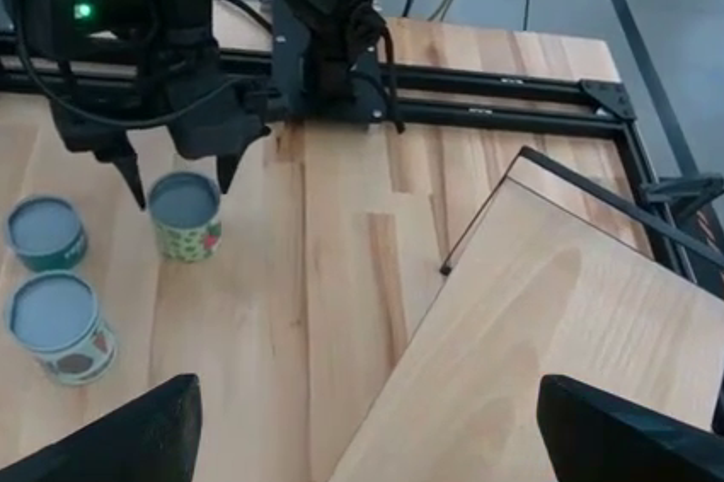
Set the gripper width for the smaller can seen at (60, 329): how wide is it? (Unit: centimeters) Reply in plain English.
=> Just about 5.8 cm.
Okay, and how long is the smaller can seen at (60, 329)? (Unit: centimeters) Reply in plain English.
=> Around 9.2 cm long.
